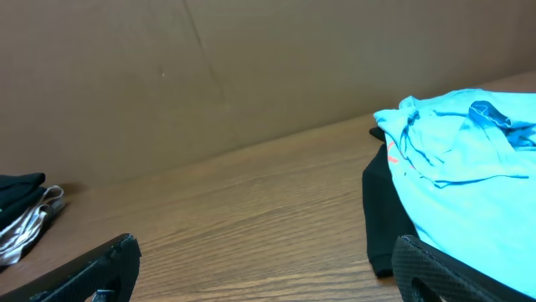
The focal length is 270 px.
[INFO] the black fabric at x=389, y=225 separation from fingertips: 26 cm.
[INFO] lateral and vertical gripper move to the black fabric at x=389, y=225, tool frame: Right: 14 cm, down: 14 cm.
